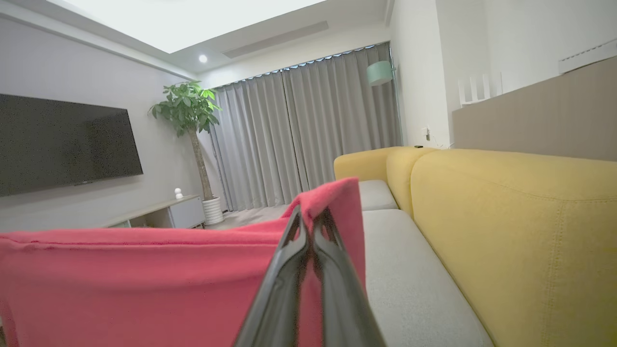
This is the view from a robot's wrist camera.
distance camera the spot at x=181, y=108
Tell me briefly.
From the viewpoint of this photo, the spot at x=181, y=108 is 2962 mm away.

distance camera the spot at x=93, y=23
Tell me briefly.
From the viewpoint of this photo, the spot at x=93, y=23 is 2170 mm away.

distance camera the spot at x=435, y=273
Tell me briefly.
From the viewpoint of this photo, the spot at x=435, y=273 is 737 mm away.

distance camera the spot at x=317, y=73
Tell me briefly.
From the viewpoint of this photo, the spot at x=317, y=73 is 3476 mm away.

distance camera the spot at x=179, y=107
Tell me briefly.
From the viewpoint of this photo, the spot at x=179, y=107 is 2953 mm away.

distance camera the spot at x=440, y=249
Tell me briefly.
From the viewpoint of this photo, the spot at x=440, y=249 is 945 mm away.

